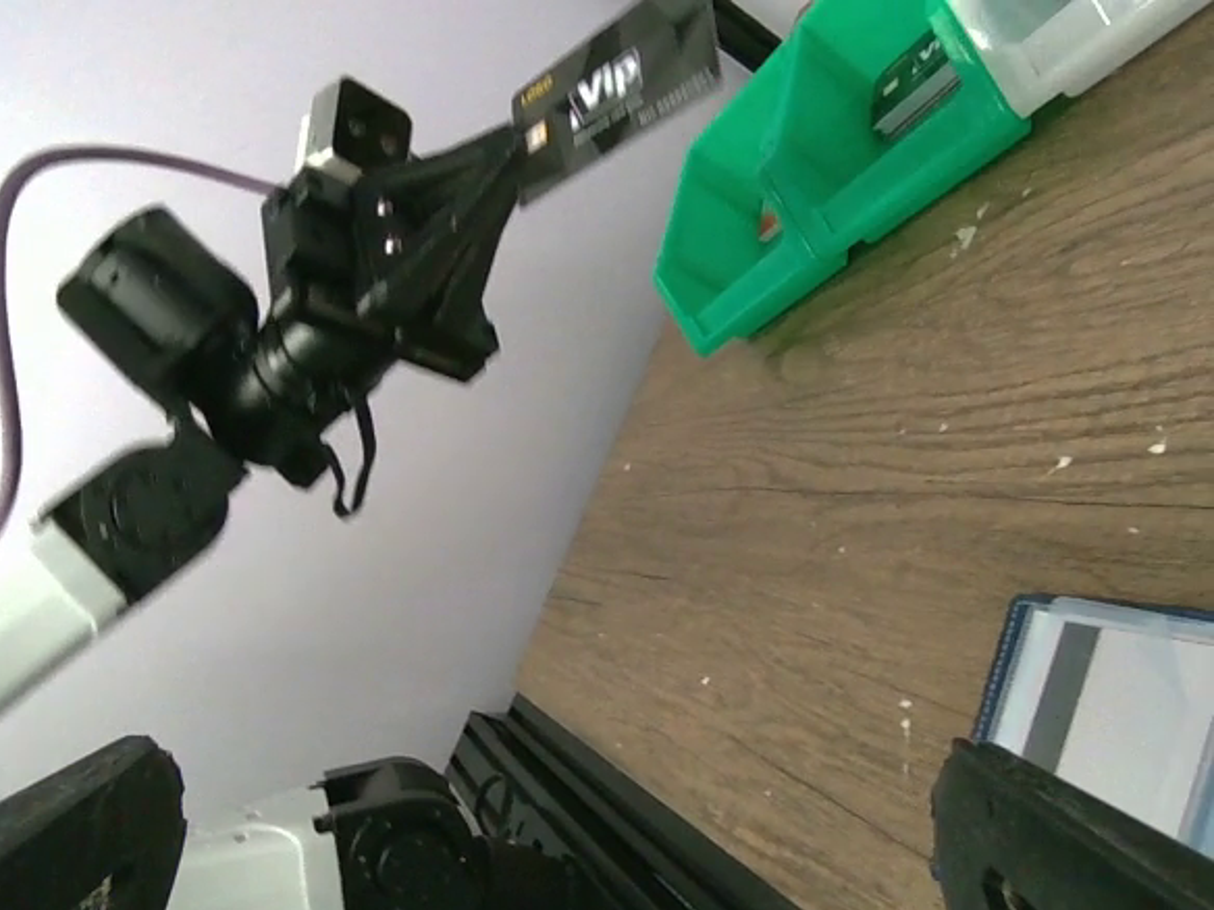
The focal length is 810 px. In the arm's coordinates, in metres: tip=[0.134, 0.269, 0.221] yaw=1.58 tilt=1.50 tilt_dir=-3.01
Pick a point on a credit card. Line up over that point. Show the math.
Credit card: pixel (647, 63)
Going straight down, the gripper lands: right of the picture
Gap right in the picture ≈ 0.061 m, after correcting for the viewing angle (in raw pixels, the point is left of the landing spot)
Gap up in the picture ≈ 0.240 m
Picture right, in the arm's axes = (cos(yaw), sin(yaw)) = (cos(1.58), sin(1.58)) = (-0.009, 1.000)
Picture up, in the arm's axes = (-sin(yaw), cos(yaw)) = (-1.000, -0.009)
Move = gap right · picture right + gap up · picture up = 0.061 · (-0.009, 1.000) + 0.240 · (-1.000, -0.009) = (-0.241, 0.059) m
New position = tip + move = (0.134, 0.269) + (-0.241, 0.059) = (-0.107, 0.328) m
Length of the move = √((-0.241)² + 0.059²) = 0.248 m
Lined up to begin with (within 0.02 m)? 0.248 ≥ 0.02, so no
